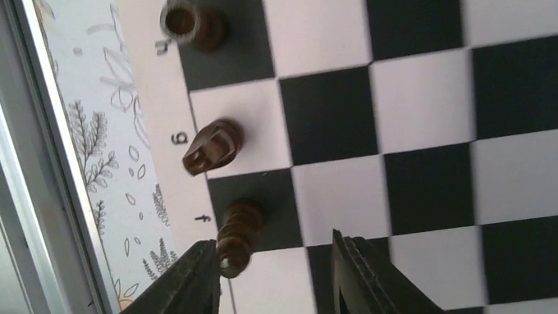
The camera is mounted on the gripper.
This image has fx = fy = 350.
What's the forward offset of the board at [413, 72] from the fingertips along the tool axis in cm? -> Close to 6.4 cm.
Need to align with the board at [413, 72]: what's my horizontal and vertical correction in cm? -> Jog 5.0 cm to the right and 3.4 cm up.
